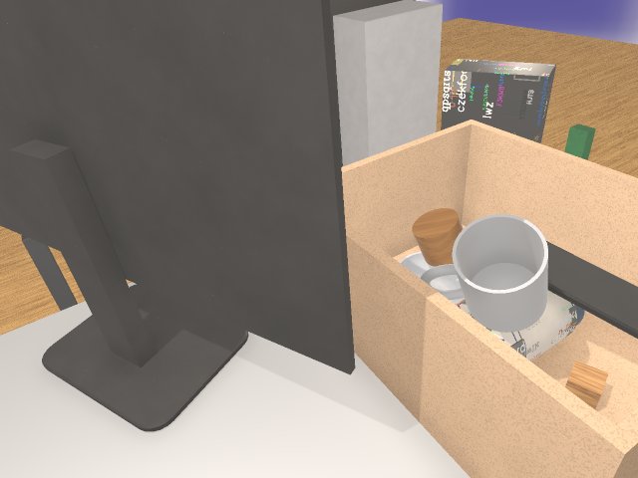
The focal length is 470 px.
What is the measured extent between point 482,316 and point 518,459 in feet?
0.413

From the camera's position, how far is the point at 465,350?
1.184 feet

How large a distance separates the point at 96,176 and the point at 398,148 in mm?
361

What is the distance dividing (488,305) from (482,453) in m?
0.123

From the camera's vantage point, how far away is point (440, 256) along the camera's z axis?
22.17 inches

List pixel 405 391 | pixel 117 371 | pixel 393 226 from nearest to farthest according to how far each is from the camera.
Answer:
pixel 405 391
pixel 117 371
pixel 393 226

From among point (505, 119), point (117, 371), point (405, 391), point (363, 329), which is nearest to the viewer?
point (405, 391)

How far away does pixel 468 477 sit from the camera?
42.9cm

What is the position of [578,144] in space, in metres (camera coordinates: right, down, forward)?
(1.415, -0.513, 2.576)

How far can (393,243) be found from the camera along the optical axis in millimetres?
683

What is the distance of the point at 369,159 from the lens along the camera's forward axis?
59.3 cm

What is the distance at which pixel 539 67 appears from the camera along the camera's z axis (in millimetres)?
713

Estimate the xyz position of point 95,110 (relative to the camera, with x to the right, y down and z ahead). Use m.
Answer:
(-0.175, -0.101, 0.370)

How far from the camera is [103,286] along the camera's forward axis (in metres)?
0.485

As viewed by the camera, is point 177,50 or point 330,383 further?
point 330,383

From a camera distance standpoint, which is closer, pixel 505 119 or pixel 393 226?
pixel 393 226

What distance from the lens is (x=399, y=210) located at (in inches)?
25.89

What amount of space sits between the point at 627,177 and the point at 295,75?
0.423 m

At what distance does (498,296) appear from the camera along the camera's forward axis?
38.4cm

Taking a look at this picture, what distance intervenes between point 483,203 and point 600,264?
0.179 metres

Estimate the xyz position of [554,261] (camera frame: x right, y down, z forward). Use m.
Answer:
(0.255, 0.024, 0.510)

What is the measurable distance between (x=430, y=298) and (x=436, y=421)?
143mm
